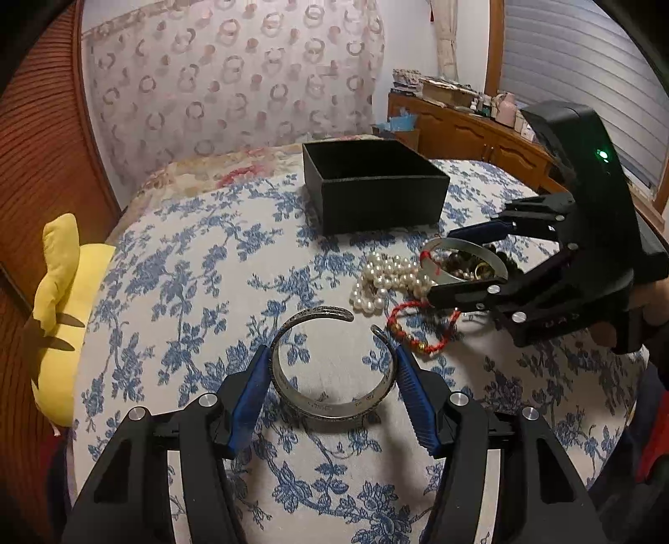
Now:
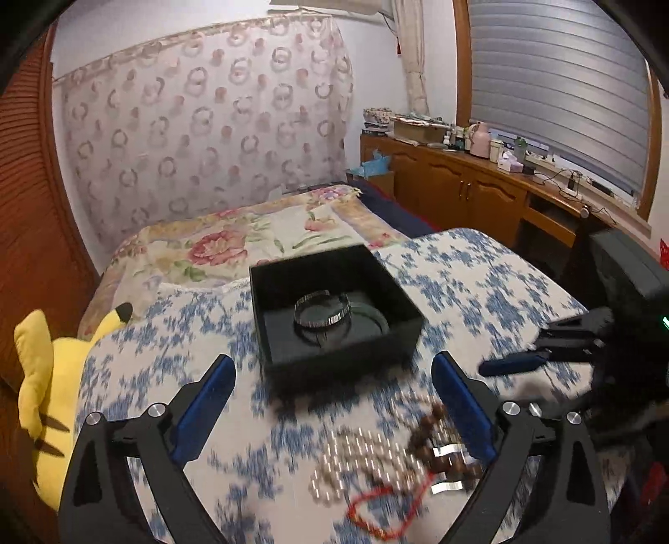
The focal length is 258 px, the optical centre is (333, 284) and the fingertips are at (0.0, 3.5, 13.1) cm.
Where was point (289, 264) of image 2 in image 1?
[338, 144]
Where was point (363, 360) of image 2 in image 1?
[398, 207]
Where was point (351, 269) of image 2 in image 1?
[386, 158]
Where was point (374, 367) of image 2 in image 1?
[406, 221]
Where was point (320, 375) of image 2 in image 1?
[362, 213]
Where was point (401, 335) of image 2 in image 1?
[429, 189]
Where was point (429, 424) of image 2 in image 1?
[456, 261]
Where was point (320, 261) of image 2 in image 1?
[362, 146]
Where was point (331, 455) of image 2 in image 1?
[373, 267]
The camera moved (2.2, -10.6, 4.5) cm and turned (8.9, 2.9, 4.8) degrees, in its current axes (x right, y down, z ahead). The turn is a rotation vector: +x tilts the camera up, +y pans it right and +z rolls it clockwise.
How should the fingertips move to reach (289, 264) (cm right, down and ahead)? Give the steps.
In image 1: (338, 144)
Lens distortion: too large to triangulate
Estimated depth ≈ 27.0 cm
Right of the camera = (x - centre x) · depth / focal length = (289 - 333) · 27.0 / 258 = -4.6 cm
Down from the camera = (y - centre y) · depth / focal length = (264 - 284) · 27.0 / 258 = -2.1 cm
Offset = (right, down, depth) - fingertips = (-4.6, -2.1, 27.0) - (0.0, 3.5, 13.1) = (-4.6, -5.6, 13.9) cm
Between the fingers? no
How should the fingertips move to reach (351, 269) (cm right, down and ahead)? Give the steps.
In image 1: (386, 158)
Lens distortion: too large to triangulate
Estimated depth ≈ 29.5 cm
Right of the camera = (x - centre x) · depth / focal length = (351 - 333) · 29.5 / 258 = 2.1 cm
Down from the camera = (y - centre y) · depth / focal length = (269 - 284) · 29.5 / 258 = -1.7 cm
Offset = (right, down, depth) - fingertips = (2.1, -1.7, 29.5) - (0.0, 3.5, 13.1) = (2.1, -5.2, 16.4) cm
Between the fingers? no
